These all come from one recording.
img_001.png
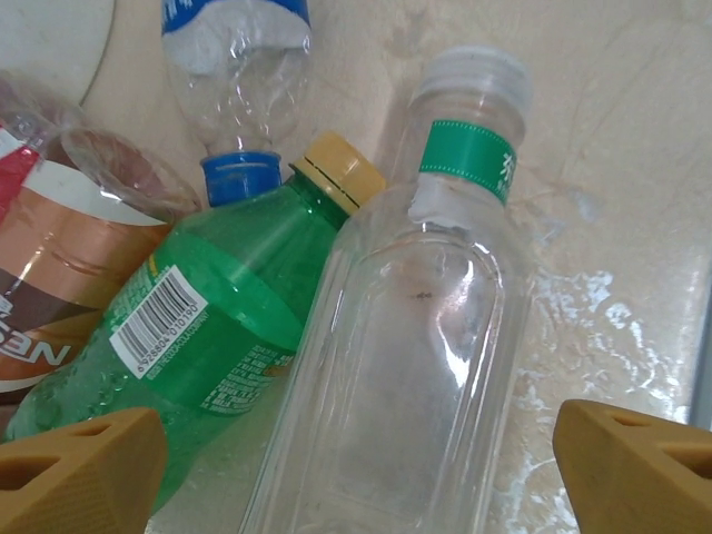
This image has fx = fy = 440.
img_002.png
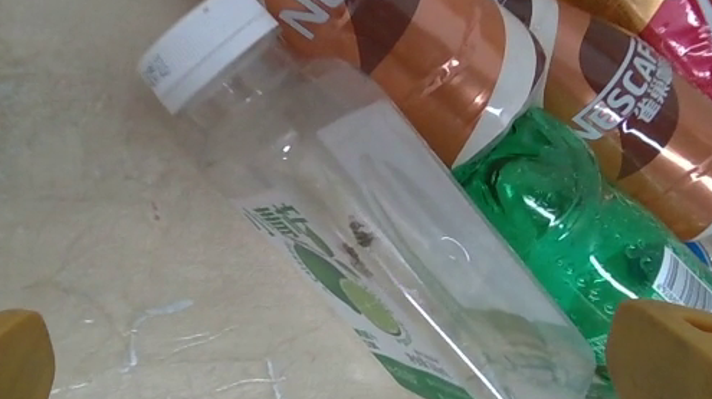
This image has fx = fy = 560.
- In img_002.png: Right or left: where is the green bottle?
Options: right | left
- right
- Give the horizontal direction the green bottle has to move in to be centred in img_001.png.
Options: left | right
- right
